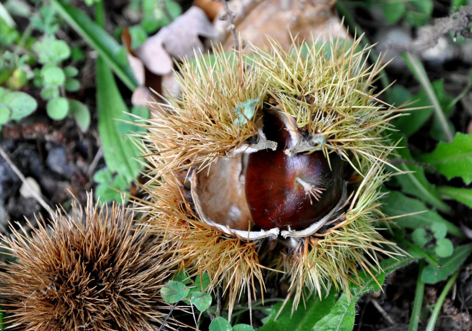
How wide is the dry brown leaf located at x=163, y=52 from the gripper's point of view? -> 3 centimetres
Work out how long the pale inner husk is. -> 4 centimetres
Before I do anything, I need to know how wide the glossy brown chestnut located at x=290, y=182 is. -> 3 centimetres
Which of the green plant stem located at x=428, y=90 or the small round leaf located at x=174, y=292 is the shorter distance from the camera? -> the small round leaf
